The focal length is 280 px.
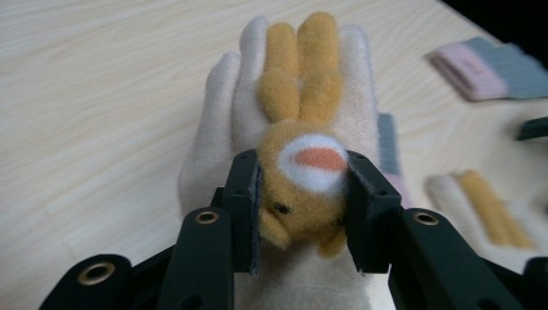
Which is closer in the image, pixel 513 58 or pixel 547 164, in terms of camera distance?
pixel 547 164

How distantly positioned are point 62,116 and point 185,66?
0.10 meters

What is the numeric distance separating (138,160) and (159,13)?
0.17 meters

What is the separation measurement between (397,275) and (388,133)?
0.635 feet

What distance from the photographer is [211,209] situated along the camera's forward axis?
0.07 m

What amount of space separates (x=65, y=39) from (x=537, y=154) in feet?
1.54

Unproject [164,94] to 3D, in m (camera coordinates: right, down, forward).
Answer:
(-0.092, -0.051, 0.235)

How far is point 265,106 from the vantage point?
4.07 inches

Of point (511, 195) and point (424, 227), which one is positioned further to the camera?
point (511, 195)

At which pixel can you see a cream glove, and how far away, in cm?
(250,107), 10.8 cm

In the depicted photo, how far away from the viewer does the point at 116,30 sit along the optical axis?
0.26 m

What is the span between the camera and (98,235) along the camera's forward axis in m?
0.17

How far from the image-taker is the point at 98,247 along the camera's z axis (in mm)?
170

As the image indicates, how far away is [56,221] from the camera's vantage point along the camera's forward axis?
17.3 cm

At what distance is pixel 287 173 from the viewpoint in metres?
0.09

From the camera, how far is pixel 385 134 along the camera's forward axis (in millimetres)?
243

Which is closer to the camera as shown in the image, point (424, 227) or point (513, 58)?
point (424, 227)

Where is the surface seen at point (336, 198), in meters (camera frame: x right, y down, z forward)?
(0.019, 0.013, 0.086)
